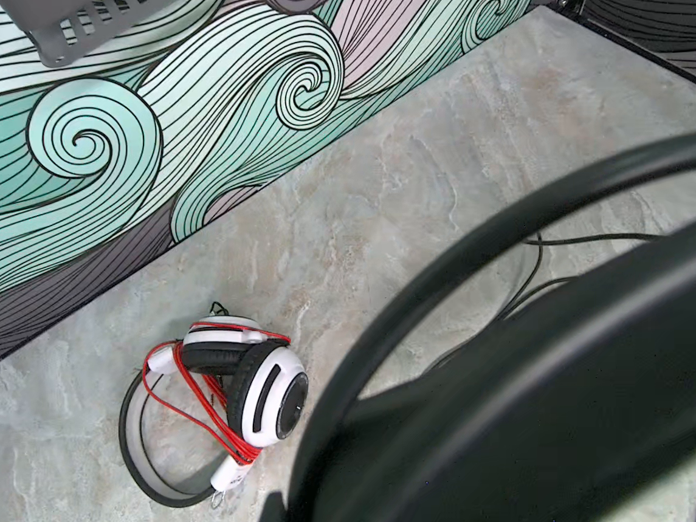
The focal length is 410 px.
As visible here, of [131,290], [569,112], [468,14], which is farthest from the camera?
[468,14]

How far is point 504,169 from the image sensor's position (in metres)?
0.585

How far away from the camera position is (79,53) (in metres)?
0.267

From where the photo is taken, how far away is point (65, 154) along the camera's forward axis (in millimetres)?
447

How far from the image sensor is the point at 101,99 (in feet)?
1.428

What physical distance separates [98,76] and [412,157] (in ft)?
1.358

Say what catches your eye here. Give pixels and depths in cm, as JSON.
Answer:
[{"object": "white headphones", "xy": [272, 401], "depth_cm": 38.4}]

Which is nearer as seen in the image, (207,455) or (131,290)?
(207,455)

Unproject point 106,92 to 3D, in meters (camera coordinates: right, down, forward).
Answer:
(-0.273, -0.176, 0.434)

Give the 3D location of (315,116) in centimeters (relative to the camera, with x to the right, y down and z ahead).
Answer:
(-5.5, -20.4, 63.1)

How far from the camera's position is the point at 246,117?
561 millimetres

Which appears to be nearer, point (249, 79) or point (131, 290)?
point (249, 79)

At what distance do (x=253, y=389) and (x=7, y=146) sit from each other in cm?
36.4

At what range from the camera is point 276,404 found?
0.384 meters

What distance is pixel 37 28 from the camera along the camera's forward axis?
239mm

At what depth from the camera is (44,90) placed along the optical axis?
1.301 ft

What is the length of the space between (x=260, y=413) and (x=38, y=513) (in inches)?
12.73

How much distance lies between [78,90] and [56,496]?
44.3 cm
